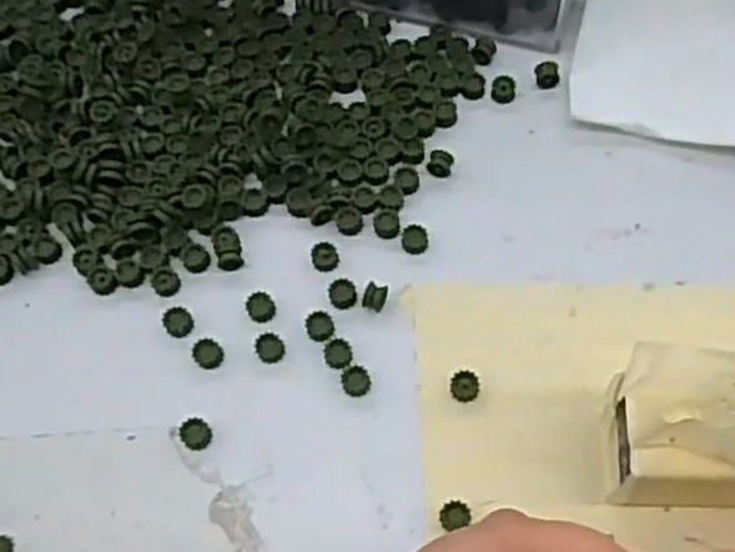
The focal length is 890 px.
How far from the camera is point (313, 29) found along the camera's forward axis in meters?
0.330

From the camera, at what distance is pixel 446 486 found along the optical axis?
254 millimetres

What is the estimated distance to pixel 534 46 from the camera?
0.323 metres

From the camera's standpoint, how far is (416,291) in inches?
11.14

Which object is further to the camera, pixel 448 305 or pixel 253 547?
pixel 448 305

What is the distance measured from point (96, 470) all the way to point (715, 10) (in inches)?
9.95

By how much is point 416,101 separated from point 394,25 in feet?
0.123

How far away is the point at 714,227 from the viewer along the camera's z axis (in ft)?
0.931

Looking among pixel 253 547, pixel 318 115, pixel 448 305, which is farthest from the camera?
pixel 318 115

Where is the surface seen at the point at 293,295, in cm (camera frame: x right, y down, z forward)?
(-2.3, 0.7, 28.6)

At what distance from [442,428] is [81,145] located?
15.4cm

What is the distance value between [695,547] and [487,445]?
0.066m

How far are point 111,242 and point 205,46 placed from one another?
0.082 meters

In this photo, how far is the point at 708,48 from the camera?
30.3 centimetres

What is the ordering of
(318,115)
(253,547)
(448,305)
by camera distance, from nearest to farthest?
1. (253,547)
2. (448,305)
3. (318,115)

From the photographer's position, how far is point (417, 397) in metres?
0.268

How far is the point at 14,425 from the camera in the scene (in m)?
0.277

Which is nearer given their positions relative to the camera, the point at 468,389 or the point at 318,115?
the point at 468,389

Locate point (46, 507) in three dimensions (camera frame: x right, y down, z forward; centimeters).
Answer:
(-9.3, 6.8, 26.4)

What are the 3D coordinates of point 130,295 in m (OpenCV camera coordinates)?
(-0.075, 0.007, 0.293)

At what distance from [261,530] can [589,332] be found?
4.53 inches

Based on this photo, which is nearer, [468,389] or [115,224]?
[468,389]

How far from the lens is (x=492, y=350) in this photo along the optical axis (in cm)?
27.2
